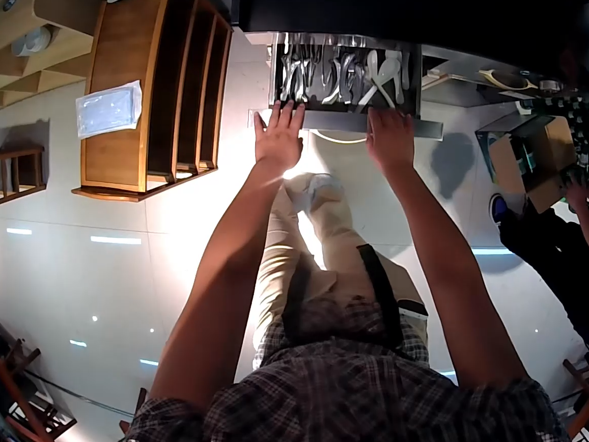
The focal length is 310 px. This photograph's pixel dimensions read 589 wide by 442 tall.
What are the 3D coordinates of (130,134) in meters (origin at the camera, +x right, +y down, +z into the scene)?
(-0.444, -0.226, 0.733)

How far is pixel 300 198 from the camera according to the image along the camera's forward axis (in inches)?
53.94

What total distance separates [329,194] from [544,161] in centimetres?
99.7

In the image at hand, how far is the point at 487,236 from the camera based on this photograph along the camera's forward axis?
1386 mm

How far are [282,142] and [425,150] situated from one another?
1.035m

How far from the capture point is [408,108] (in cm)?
66.3

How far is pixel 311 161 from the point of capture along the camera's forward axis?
4.351ft

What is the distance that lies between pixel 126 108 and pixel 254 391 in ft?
2.516

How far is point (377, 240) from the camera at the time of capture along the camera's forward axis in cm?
129.8

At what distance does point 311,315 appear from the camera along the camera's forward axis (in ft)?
1.510

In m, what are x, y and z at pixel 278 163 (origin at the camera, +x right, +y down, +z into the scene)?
(-0.026, -0.094, 0.507)

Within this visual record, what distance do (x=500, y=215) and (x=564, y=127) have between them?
0.586m

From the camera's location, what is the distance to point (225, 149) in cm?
135.1

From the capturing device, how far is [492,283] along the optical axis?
1.540 m

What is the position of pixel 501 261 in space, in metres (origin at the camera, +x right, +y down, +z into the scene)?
(1.059, 0.214, 1.346)

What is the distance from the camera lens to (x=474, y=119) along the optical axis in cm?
125.6

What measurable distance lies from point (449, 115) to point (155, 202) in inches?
57.35

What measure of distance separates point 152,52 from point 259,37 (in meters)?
0.338
